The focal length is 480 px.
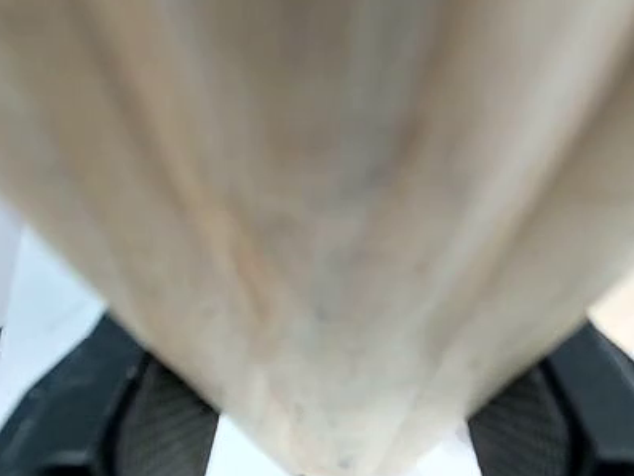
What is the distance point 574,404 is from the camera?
0.058m

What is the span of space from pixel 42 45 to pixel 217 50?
0.052 ft

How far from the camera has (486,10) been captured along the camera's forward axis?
4.0 centimetres

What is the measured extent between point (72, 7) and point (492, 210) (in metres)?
0.044

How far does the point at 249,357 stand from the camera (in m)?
0.067

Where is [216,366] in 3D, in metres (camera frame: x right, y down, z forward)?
(-0.014, 0.018, 0.069)

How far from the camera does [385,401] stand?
0.240 ft

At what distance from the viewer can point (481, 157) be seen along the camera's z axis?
47mm

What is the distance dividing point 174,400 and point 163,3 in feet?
0.163

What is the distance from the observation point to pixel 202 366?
0.069m

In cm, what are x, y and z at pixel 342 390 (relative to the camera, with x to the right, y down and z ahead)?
(0.4, 2.2, 7.1)

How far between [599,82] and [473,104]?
0.011 m

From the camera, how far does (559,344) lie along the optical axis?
0.210 ft

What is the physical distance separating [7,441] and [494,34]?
67 mm

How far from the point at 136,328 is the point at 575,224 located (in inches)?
2.17

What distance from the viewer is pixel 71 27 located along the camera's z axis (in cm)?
4.3

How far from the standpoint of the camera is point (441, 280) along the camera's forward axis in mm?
58

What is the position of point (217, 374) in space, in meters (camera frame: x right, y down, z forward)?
(-0.014, 0.020, 0.070)
